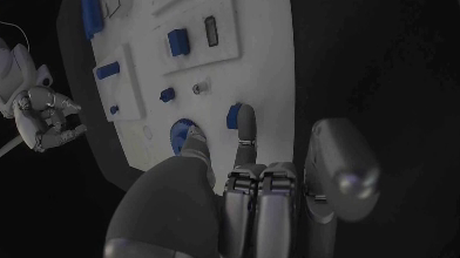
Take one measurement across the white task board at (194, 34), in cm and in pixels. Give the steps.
Actual span ≈ 5.3 cm
Opposite edges: (189, 8), (202, 65)
Apparent span = √((202 - 189)² + (65 - 8)²) = 58 px
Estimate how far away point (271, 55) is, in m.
0.13
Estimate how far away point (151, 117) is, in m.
0.27
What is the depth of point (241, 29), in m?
0.14
